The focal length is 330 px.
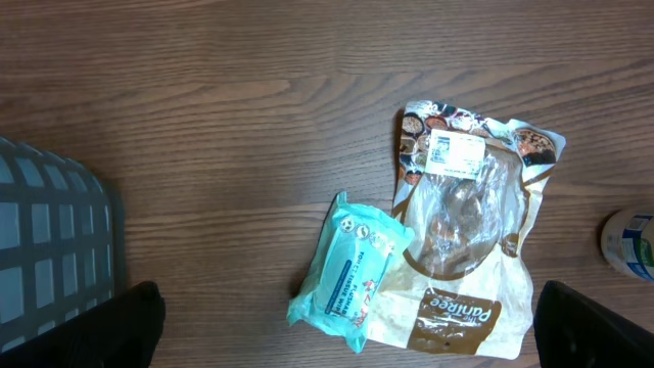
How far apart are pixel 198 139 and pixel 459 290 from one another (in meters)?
0.28

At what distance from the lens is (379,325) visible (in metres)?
0.30

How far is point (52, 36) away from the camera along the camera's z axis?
0.32m

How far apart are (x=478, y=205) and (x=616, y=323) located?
242mm

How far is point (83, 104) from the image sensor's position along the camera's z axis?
316mm

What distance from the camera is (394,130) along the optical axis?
32.5 cm

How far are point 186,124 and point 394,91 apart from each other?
0.674ft

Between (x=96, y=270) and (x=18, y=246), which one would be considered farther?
(x=96, y=270)

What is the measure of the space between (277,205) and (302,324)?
11.5cm

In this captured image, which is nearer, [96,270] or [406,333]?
[96,270]

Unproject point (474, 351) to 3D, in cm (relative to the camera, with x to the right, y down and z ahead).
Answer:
(13.7, 15.5, 30.7)

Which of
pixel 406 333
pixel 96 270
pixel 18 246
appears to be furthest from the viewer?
pixel 406 333

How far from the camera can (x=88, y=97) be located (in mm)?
317

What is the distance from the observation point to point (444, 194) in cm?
30.1

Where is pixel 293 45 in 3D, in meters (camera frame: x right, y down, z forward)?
(-0.034, -0.138, 0.326)

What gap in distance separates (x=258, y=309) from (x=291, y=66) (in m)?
0.23

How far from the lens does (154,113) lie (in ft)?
1.04

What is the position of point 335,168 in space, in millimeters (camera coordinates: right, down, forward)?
(7, -16, 321)

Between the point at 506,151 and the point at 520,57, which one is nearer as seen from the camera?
the point at 506,151

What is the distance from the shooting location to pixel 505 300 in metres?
0.29

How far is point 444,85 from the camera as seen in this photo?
33.0 cm

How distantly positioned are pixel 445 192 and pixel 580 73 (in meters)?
0.20

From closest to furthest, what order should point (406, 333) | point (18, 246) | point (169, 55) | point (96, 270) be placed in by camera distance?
point (18, 246) → point (96, 270) → point (406, 333) → point (169, 55)
